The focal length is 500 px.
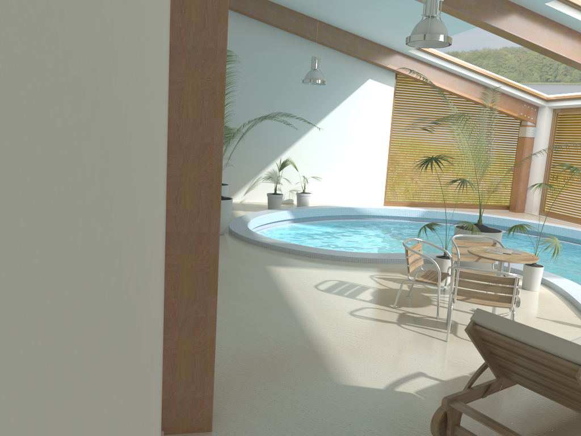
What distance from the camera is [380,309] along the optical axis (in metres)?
5.50

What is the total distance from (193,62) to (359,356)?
9.10 ft

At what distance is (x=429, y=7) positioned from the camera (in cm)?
556

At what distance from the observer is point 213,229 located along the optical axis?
285cm

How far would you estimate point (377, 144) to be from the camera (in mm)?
13838

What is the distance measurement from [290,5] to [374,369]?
10327mm

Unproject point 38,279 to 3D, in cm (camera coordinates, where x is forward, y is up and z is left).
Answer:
(25, -3, 13)

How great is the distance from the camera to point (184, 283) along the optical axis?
2.87 meters

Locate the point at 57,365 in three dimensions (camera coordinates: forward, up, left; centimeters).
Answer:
(30, -9, 14)

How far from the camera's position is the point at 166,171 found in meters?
2.66

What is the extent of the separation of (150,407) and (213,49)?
6.18ft

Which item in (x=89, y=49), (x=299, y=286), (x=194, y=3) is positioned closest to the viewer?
(x=89, y=49)

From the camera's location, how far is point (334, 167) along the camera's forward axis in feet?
44.9

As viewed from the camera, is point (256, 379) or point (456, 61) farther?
point (456, 61)

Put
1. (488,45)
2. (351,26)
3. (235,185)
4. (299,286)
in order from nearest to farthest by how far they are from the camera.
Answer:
(299,286) < (351,26) < (235,185) < (488,45)

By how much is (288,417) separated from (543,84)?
19024 mm

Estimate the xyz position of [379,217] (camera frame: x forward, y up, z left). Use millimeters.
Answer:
(13484, 23, -2395)

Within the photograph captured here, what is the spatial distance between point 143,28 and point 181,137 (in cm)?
189

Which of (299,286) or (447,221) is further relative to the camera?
(447,221)

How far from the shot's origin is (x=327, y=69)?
13193 millimetres

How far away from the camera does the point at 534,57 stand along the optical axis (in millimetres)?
18654

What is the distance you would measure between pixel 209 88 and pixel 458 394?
90.6 inches

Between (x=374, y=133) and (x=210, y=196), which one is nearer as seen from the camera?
(x=210, y=196)
